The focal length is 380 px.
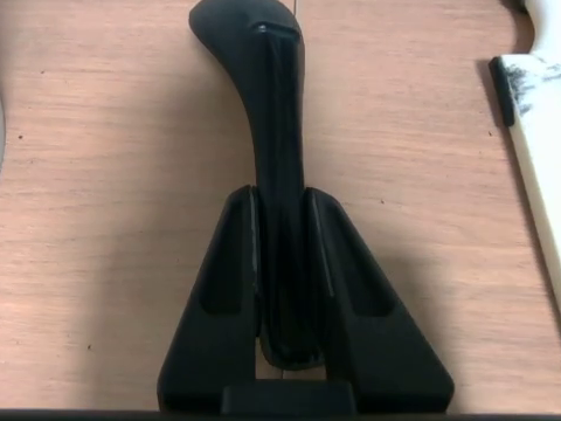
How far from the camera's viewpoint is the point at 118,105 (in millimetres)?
149

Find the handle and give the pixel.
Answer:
(272, 129)

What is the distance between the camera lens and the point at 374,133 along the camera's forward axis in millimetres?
153

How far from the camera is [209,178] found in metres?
0.140

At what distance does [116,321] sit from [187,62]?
4.10 inches

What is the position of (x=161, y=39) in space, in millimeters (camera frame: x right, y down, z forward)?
(-51, -73, 158)

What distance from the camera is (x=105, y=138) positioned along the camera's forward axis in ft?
0.476

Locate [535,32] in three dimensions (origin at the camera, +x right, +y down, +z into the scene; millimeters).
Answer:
(103, -73, 162)

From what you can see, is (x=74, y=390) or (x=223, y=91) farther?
(x=223, y=91)

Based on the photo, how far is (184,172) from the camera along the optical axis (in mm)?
141

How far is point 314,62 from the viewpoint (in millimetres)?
161

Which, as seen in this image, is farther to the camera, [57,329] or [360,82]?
[360,82]

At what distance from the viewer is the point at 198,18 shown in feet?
0.501

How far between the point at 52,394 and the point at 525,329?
145 mm

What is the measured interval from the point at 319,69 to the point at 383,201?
0.062 meters

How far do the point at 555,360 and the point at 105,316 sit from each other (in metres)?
0.139

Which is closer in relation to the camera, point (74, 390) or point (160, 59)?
point (74, 390)

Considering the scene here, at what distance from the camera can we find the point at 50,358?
112 mm
